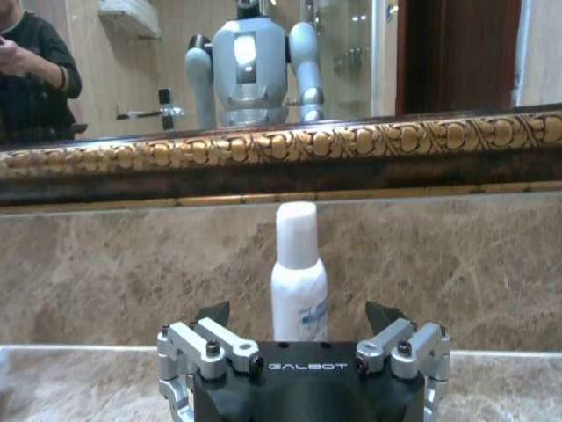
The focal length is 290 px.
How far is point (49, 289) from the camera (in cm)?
33.3
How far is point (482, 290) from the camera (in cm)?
28.2
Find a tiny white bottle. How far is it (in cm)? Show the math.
Location: (298, 272)
Edges: (271, 271), (325, 271)
Size in pixels = 325 - 271 = 54 px
Actual size ~ 3.5 cm
Depth = focal length * actual size / size in pixels = 290 * 3.5 / 54 = 18.8 cm
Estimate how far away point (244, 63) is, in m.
1.061
